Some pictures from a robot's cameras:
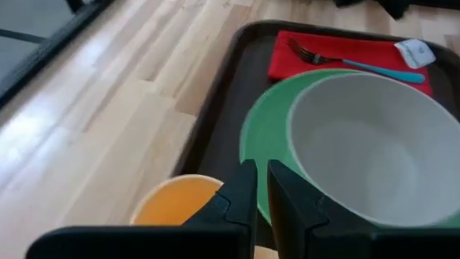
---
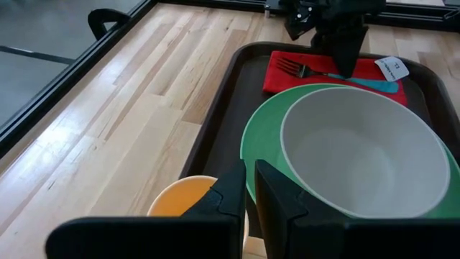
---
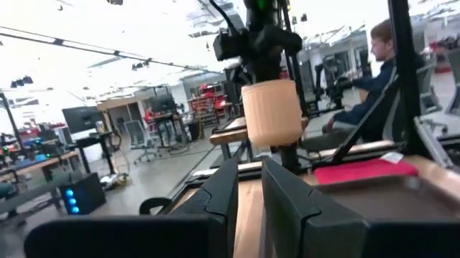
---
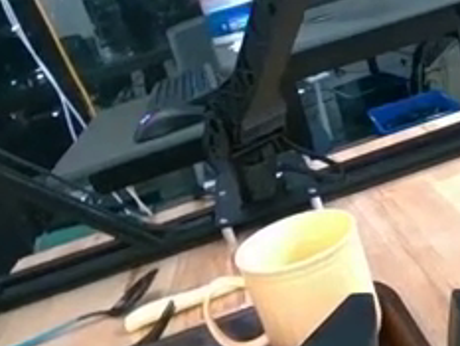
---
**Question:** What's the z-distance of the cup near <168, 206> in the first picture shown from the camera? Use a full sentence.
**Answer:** From the lens, the cup near <168, 206> in the first picture shown is about 8.8 inches away.

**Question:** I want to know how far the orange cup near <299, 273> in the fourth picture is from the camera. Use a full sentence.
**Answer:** Seen from the camera, the orange cup near <299, 273> in the fourth picture lies at a depth of 15.8 inches.

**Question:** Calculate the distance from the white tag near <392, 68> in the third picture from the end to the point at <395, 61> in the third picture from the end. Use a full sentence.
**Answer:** distance from the white tag near <392, 68> in the third picture from the end to the point at <395, 61> in the third picture from the end is roughly 0.7 inches

